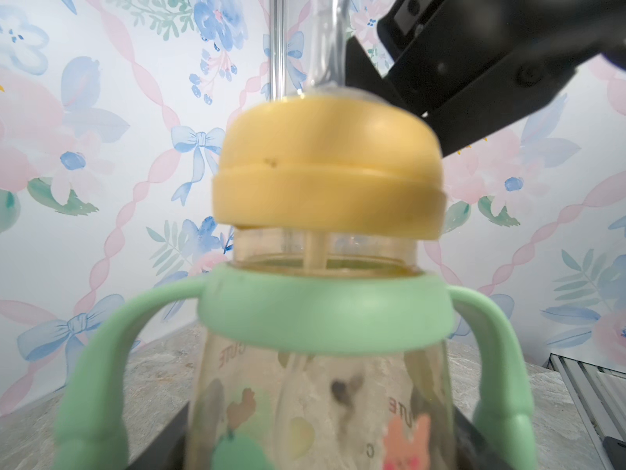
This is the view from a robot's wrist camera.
**Tell me how far into the scene the amber-tinted bottle at <315, 407> sits, measured from the camera. (in meters) Answer in a sentence.**
That's 0.045 m.

**Say the depth of the spot at pixel <146, 208>. (in meters) Answer in a sentence.**
The camera is 0.527 m from the spot at pixel <146, 208>.

**distance camera the spot at pixel <43, 163>
(in meters) Tell me briefly.**
0.398 m from the camera.

